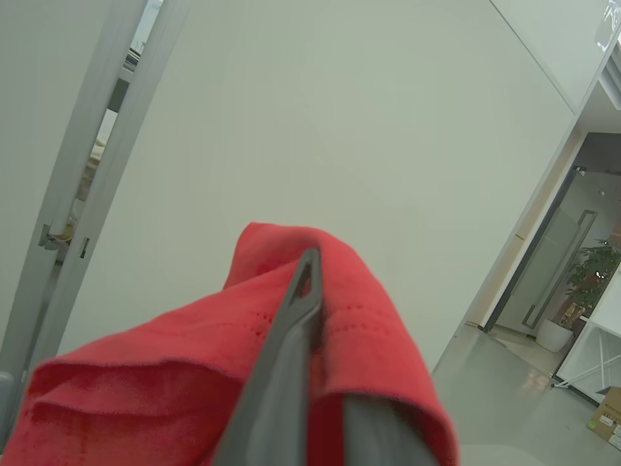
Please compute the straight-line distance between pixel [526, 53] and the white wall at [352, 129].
approximately 512 millimetres
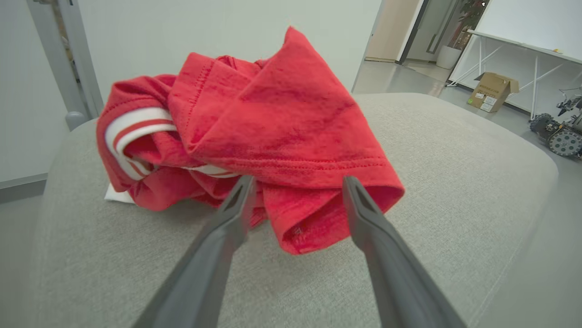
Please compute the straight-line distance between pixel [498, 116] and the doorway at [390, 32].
approximately 1751 millimetres
